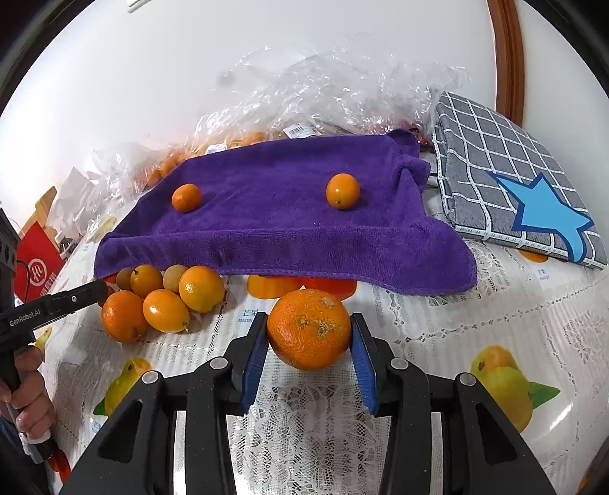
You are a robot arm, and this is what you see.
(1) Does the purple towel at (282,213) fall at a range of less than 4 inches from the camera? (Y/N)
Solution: N.
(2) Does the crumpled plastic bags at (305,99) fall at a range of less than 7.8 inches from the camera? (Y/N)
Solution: N.
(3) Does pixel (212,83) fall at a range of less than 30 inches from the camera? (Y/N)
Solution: Y.
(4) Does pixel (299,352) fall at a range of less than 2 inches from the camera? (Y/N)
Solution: N.
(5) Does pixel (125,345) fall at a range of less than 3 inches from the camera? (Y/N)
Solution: N.
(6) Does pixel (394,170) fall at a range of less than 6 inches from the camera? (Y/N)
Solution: N.
